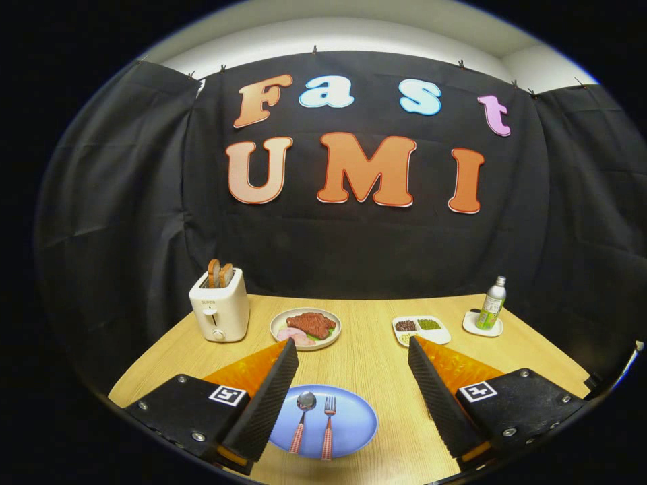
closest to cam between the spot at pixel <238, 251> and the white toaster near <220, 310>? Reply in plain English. In the depth comparison of the spot at pixel <238, 251> and the white toaster near <220, 310>, the closer one is the white toaster near <220, 310>.
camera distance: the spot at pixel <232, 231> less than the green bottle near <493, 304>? no
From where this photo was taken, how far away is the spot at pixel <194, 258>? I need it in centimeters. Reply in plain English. In camera coordinates, the spot at pixel <194, 258> has a depth of 90 centimeters.
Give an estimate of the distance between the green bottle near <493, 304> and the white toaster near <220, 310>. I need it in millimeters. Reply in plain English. The segment joining the green bottle near <493, 304> and the white toaster near <220, 310> has a length of 695 millimeters.
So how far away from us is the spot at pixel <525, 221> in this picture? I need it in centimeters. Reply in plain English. Measured from the camera, the spot at pixel <525, 221> is 67 centimeters away.
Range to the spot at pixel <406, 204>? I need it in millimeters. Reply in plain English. The estimated depth of the spot at pixel <406, 204> from the camera is 740 millimeters.
